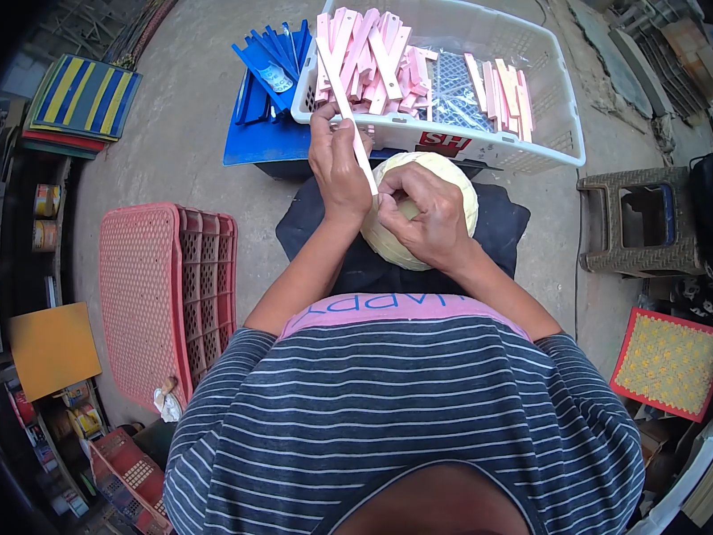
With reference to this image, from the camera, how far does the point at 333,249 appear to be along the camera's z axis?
270mm

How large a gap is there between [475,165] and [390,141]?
184 mm

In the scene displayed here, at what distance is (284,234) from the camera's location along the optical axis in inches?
18.08

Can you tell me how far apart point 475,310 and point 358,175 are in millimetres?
149

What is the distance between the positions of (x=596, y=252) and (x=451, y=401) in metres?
0.919

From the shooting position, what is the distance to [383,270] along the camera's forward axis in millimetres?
409

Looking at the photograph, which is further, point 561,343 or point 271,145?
point 271,145

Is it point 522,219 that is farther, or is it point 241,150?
point 241,150

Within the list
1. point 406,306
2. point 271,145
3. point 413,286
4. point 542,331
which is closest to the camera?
point 406,306

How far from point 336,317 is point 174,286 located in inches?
21.27

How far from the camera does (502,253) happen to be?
0.385 metres

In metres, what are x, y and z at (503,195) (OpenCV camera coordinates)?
(0.237, -0.119, 0.391)

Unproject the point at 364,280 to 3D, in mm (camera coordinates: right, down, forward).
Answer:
(12, 19, 397)

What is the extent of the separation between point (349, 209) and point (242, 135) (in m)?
0.451

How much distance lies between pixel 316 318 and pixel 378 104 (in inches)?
13.03

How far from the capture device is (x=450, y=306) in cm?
21.5

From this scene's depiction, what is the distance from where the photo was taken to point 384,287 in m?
0.379

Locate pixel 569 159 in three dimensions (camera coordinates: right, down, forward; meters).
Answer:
(0.344, -0.183, 0.321)

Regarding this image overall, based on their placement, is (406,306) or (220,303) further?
(220,303)

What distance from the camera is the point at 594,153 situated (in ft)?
2.382

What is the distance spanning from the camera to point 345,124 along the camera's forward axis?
0.223 meters

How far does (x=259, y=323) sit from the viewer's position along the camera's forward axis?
300 mm

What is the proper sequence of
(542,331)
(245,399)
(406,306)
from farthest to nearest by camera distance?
(542,331) → (406,306) → (245,399)
